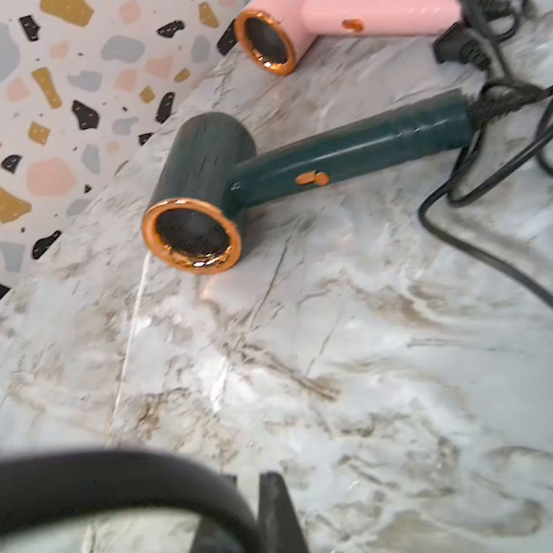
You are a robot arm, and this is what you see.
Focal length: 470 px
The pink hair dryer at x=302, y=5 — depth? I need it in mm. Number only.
468
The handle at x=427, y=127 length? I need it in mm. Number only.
162
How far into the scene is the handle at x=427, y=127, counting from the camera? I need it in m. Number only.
0.285
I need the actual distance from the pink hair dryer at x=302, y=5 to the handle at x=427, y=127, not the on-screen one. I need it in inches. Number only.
9.6
